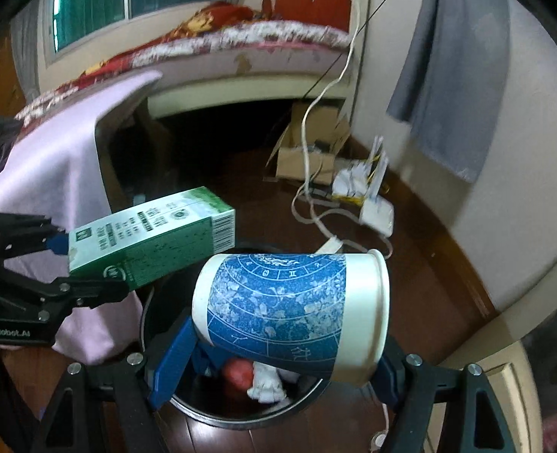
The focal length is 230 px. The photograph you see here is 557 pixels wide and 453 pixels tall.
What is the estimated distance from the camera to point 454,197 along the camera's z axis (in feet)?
1.81

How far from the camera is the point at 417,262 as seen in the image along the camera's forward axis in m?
0.61

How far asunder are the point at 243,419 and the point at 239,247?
219 mm

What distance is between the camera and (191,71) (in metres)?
0.60

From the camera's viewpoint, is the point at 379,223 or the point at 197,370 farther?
the point at 379,223

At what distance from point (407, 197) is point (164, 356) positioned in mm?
849

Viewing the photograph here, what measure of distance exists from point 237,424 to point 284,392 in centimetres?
13.2

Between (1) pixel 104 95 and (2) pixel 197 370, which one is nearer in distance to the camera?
(2) pixel 197 370

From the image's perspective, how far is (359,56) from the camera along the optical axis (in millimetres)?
712

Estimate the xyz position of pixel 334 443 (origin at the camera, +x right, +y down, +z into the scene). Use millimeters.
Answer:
(115, 414, 295)

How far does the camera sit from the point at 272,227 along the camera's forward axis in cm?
67.9

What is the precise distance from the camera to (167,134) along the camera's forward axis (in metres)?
0.65

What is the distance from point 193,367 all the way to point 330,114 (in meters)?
0.99

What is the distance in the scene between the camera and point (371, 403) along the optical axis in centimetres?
35.2

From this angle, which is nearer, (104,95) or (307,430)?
(307,430)

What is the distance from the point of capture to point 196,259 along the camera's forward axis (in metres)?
0.17

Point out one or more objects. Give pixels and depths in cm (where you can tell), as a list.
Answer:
- router (377,212): 68.1 cm
- bin (233,413)
- bed (233,45)

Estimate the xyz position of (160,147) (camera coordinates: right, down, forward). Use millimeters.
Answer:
(-375, -261, 652)
